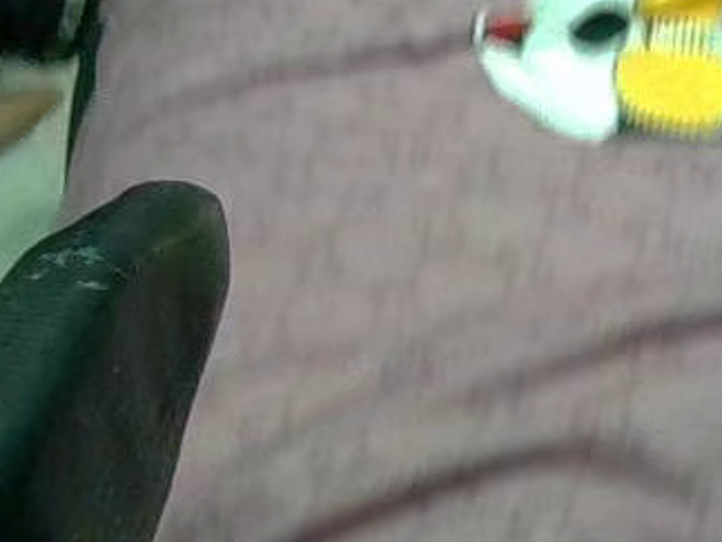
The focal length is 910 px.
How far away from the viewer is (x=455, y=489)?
0.586ft

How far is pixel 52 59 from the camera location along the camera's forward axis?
0.997 metres

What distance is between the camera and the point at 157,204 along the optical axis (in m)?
0.092

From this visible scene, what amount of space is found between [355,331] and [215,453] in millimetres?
40

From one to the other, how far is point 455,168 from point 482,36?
0.064 meters

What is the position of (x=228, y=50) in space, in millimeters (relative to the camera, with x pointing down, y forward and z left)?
(-76, 314, 46)

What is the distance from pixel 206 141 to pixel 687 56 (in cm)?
15.1

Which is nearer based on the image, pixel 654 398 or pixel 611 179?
pixel 654 398

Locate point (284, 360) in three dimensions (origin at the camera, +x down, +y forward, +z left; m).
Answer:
(0.020, 0.215, 0.017)

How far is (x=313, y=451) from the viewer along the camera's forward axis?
0.196m

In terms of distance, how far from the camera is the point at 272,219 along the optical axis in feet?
0.810

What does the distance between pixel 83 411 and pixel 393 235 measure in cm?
16.8

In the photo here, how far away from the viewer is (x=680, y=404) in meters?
0.173

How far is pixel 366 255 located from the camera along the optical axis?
230mm

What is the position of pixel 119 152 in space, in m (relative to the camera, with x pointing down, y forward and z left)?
(-0.039, 0.299, 0.077)

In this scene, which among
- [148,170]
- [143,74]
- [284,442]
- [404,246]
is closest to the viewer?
[284,442]

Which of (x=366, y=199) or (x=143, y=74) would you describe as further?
(x=143, y=74)

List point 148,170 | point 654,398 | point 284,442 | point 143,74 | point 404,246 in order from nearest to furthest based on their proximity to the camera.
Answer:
1. point 654,398
2. point 284,442
3. point 404,246
4. point 148,170
5. point 143,74

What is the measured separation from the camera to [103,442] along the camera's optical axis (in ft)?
0.236

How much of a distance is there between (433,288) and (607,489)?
0.067 m

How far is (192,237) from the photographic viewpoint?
94 mm

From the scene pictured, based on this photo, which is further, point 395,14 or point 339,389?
point 395,14

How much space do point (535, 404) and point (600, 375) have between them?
0.014m
